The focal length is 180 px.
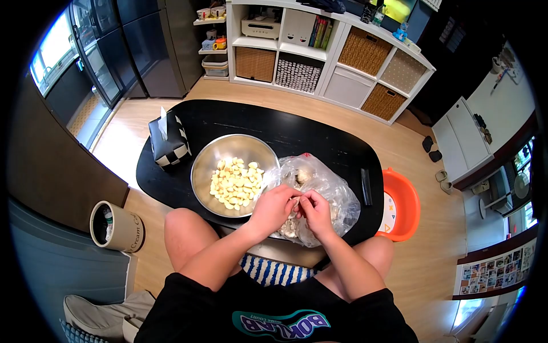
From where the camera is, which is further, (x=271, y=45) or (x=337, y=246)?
(x=271, y=45)

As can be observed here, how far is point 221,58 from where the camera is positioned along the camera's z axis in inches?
56.62

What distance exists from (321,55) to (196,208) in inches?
49.89

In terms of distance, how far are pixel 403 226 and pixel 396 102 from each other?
1.074 m

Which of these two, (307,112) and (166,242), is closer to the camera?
(166,242)

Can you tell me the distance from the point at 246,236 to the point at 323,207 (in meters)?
0.181

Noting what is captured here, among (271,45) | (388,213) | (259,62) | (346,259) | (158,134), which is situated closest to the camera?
(346,259)

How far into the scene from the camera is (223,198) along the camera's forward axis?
50.7 cm

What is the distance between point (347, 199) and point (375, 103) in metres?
1.193

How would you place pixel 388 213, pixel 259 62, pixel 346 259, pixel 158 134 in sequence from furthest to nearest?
pixel 259 62
pixel 388 213
pixel 158 134
pixel 346 259

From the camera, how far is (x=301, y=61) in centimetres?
106.7

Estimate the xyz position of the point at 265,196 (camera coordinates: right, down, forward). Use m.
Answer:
(-0.021, 0.039, 0.367)

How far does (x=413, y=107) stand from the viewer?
4.966 ft

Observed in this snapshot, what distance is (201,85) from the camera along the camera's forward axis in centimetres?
129.5

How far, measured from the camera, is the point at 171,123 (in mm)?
513

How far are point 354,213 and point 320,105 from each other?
109.3 centimetres

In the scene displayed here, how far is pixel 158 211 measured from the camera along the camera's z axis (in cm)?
87.4

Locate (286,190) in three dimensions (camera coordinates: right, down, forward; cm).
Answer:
(2.3, 2.6, 37.3)

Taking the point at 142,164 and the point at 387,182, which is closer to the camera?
the point at 142,164

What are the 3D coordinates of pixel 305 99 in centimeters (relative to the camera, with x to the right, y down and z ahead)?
(23.6, -63.3, 130.9)

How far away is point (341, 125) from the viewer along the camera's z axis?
127.4 centimetres

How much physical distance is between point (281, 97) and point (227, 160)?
3.117 feet

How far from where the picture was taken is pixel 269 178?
1.785 ft
